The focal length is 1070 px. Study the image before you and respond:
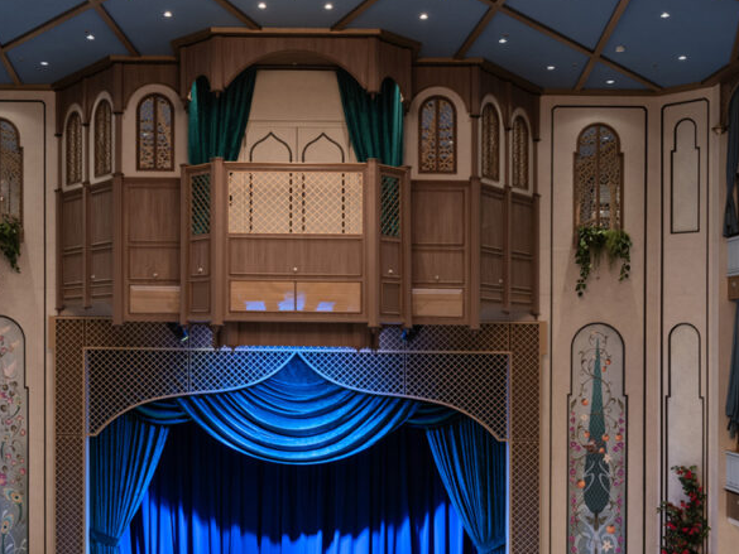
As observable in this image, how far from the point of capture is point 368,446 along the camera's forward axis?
13631 mm

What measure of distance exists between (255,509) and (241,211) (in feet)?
16.5

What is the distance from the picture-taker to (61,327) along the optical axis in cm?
1261

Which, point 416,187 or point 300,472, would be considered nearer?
point 416,187

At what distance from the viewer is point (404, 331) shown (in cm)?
1258

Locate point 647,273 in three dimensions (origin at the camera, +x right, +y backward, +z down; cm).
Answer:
(329, -1311, -5)

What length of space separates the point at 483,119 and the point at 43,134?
207 inches

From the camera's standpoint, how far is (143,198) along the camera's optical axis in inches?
457

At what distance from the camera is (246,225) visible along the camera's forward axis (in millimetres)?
11309

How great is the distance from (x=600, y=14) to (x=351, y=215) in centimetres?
329

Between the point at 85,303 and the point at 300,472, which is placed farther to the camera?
the point at 300,472

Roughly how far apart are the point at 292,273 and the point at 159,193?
5.79 feet

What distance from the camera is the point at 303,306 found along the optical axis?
11273 millimetres

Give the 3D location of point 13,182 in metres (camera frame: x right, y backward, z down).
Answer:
(-4.32, -12.69, -1.15)

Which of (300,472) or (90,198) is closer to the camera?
(90,198)

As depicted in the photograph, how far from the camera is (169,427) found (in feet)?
45.3

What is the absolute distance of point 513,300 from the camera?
12.5 m

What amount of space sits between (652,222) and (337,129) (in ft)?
13.0

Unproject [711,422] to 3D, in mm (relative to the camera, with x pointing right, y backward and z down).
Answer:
(3865, -12566, 1648)

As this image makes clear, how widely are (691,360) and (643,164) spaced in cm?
240

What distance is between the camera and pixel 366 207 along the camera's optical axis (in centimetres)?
1134
